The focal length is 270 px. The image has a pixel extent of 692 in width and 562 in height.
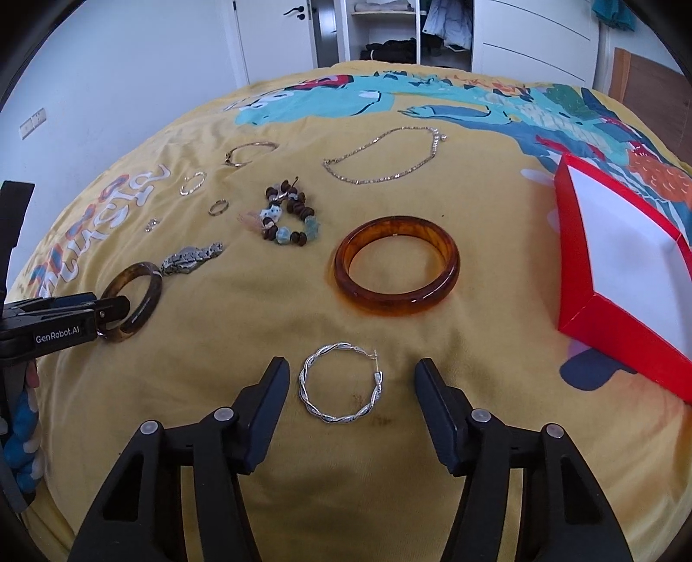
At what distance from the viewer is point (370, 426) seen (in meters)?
0.104

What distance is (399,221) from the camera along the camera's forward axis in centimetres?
17.3

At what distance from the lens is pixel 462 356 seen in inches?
4.64

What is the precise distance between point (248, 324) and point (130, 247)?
0.181 metres

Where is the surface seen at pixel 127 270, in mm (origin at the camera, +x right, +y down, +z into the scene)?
(-195, -21, 170)

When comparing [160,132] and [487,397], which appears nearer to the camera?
[487,397]

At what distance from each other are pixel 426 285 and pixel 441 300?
0.49 inches

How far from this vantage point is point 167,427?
0.100 m

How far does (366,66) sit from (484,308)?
1017 mm

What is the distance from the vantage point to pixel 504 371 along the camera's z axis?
11.0 cm

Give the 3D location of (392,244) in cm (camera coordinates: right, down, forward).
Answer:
(2.6, -3.2, 16.5)

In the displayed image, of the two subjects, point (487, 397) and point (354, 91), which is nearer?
point (487, 397)

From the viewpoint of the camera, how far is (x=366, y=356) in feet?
0.404

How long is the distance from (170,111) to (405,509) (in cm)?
214.4

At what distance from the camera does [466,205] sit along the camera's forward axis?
7.26 inches

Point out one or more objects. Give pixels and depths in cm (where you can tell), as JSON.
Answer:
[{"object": "red box", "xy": [622, 276]}, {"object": "bed", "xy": [389, 475], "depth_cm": 9.0}, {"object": "amber bangle", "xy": [395, 266]}, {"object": "twisted silver hoop", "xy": [342, 383]}]

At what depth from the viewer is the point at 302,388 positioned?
116mm

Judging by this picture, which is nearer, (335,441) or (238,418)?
(238,418)
